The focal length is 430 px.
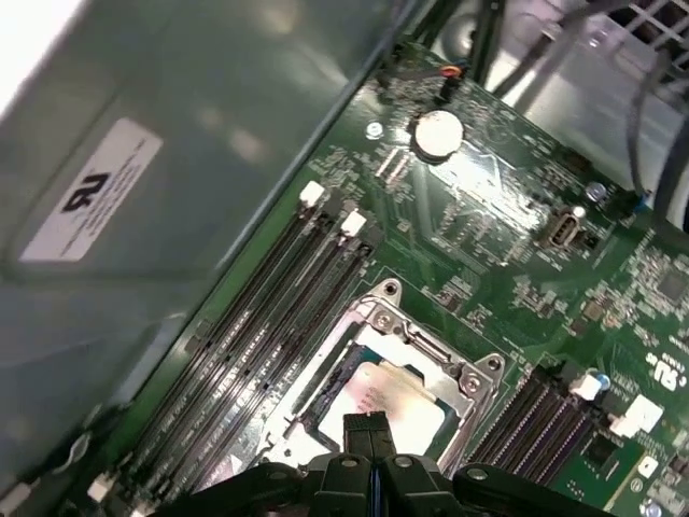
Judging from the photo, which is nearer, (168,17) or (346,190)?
(168,17)

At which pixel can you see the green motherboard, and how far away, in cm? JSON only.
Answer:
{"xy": [484, 226], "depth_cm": 18.7}

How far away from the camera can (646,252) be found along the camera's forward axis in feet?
0.611

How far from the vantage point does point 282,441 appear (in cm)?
18.3

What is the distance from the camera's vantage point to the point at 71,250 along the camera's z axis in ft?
0.269

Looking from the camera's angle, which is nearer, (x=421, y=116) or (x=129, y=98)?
(x=129, y=98)

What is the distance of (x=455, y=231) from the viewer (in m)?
0.187

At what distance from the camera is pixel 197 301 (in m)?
0.184

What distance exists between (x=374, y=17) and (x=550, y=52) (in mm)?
102

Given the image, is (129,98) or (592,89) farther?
(592,89)

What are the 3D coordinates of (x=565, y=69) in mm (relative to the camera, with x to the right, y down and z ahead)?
(107, -92, 202)

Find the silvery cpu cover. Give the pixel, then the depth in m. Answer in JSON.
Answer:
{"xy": [431, 347], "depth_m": 0.181}

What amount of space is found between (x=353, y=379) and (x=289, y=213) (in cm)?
7.6

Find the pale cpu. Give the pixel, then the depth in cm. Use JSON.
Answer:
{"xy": [401, 402], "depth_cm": 17.8}

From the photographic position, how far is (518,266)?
0.187 m

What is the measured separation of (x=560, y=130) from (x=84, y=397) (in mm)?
228

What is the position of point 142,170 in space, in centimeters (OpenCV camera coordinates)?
(-4.0, -1.9, 8.6)

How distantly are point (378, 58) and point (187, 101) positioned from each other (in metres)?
0.124

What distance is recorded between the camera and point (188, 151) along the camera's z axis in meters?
0.098

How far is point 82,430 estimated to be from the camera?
6.65 inches
